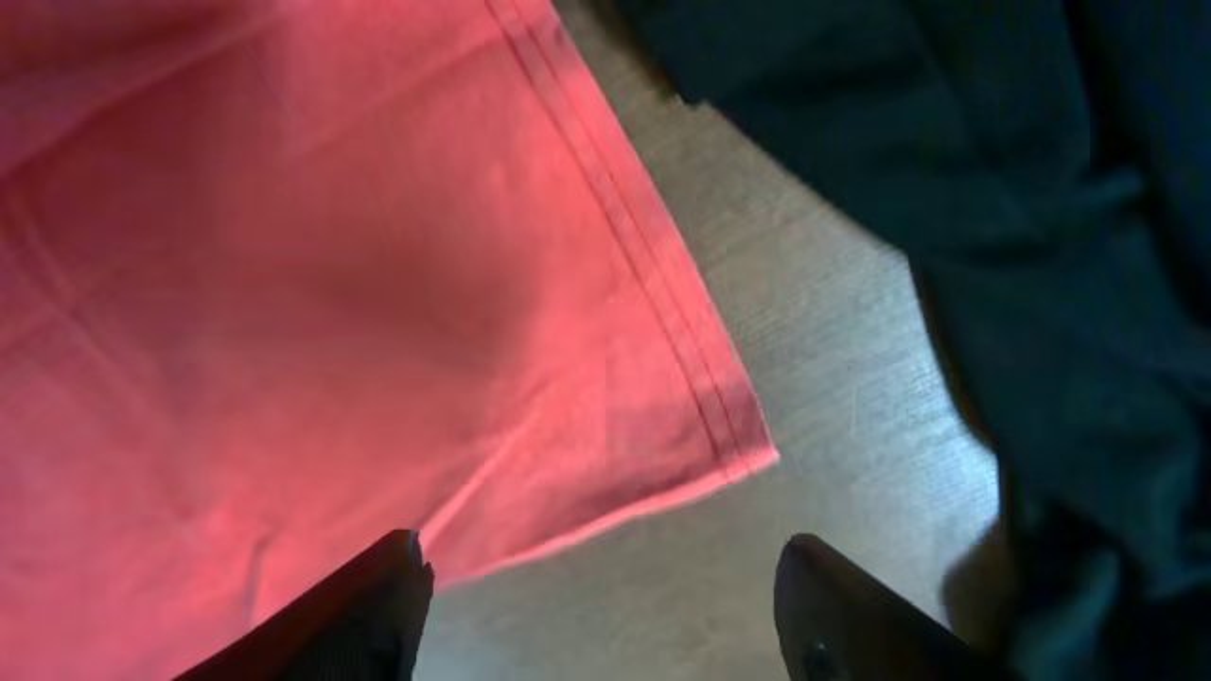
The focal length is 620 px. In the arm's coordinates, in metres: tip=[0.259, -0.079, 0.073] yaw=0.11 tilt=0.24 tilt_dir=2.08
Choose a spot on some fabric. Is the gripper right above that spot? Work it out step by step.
Fabric: at (364, 330)
Spot straight below the gripper: (628, 402)
Gap right in the image ≈ -0.077 m
Gap up in the image ≈ 0.019 m
Image right, in the arm's axes = (cos(yaw), sin(yaw)) = (cos(0.11), sin(0.11)) = (0.994, 0.110)
Image up, in the arm's axes = (-sin(yaw), cos(yaw)) = (-0.110, 0.994)
Move = gap right × image right + gap up × image up = -0.077 × (0.994, 0.110) + 0.019 × (-0.110, 0.994) = (-0.079, 0.010) m
Goal = tip + move = (0.259, -0.079) + (-0.079, 0.010) = (0.180, -0.069) m
Length of the move = √((-0.079)² + 0.010²) = 0.080 m
Lined up (within 0.02 m)? 0.080 ≥ 0.02, so no
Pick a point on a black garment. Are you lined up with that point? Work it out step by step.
Black garment: at (994, 122)
Spot straight below the gripper: (628, 402)
Gap right in the image ≈ 0.083 m
Gap up in the image ≈ 0.074 m
Image right, in the arm's axes = (cos(yaw), sin(yaw)) = (cos(0.11), sin(0.11)) = (0.994, 0.110)
Image up, in the arm's axes = (-sin(yaw), cos(yaw)) = (-0.110, 0.994)
Move = gap right × image right + gap up × image up = 0.083 × (0.994, 0.110) + 0.074 × (-0.110, 0.994) = (0.074, 0.083) m
Goal = tip + move = (0.259, -0.079) + (0.074, 0.083) = (0.333, 0.004) m
Length of the move = √(0.074² + 0.083²) = 0.111 m
Lined up (within 0.02 m)? 0.111 ≥ 0.02, so no
